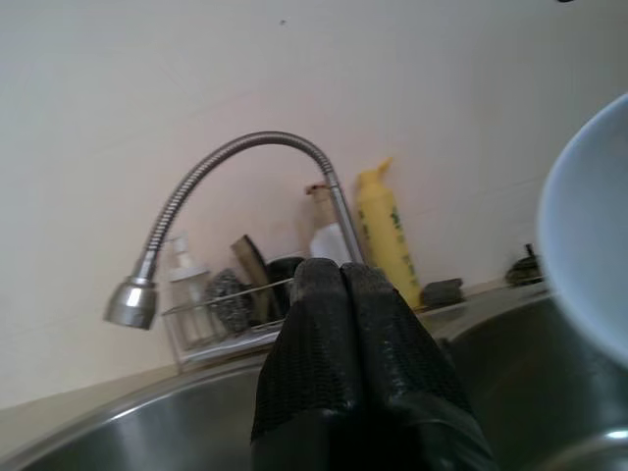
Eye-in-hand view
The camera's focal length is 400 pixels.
From the camera's viewpoint, the closer of the spot at 138,457 and the spot at 287,235 is the spot at 138,457.
From the camera's viewpoint, the closer of the spot at 115,304 and the spot at 187,392 is the spot at 115,304.
From the camera's viewpoint, the closer of the spot at 434,56 and the spot at 403,362 is the spot at 403,362.
The spot at 369,193 lies at roughly 50 cm from the camera.
Taking depth into account, the spot at 287,235 and the spot at 138,457 are 31 cm apart.
The vector from the spot at 115,304 to the spot at 403,362 has a length of 32 cm.
The actual distance between the spot at 187,392 and the spot at 434,56 is close to 52 cm.
